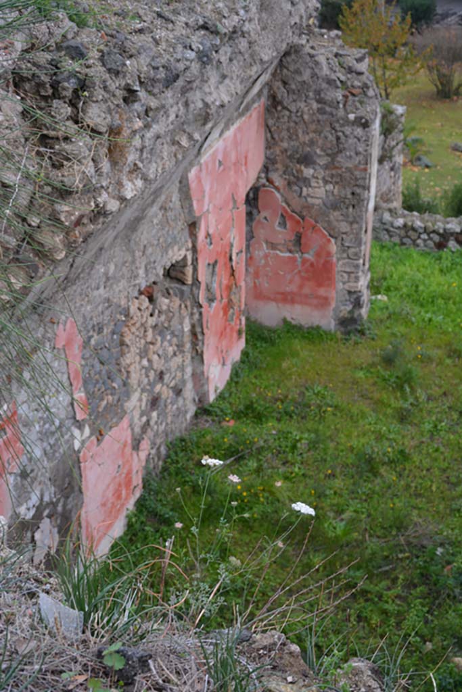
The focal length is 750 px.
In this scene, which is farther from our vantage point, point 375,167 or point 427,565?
point 375,167

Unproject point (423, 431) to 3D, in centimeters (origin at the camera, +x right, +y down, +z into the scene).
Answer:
(145, 65, 569)

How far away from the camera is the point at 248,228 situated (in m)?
6.96

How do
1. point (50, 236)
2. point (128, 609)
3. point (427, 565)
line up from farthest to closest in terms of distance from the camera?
point (427, 565), point (50, 236), point (128, 609)

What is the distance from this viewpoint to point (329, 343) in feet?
22.8

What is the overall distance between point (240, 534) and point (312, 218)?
3235mm

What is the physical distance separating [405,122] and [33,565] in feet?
44.9

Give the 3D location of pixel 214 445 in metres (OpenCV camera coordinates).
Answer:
(-0.12, 0.72, 5.40)

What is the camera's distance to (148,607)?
224 cm

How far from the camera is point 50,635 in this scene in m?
2.01

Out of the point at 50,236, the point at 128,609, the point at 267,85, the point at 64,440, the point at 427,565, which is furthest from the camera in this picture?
the point at 267,85

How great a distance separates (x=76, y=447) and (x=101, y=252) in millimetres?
989

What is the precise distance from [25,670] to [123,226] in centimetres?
246

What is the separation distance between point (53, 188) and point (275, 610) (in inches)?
69.8

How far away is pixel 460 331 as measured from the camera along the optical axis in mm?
7133

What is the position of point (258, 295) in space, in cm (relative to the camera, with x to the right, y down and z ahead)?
(26, -48, 718)

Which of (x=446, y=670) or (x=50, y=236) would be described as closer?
(x=50, y=236)

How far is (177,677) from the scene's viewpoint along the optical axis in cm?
194

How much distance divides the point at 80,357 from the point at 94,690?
214 centimetres

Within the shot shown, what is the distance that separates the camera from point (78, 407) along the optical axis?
12.4 feet

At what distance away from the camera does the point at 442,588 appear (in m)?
4.18

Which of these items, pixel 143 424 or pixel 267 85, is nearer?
pixel 143 424

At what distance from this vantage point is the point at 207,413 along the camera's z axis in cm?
580
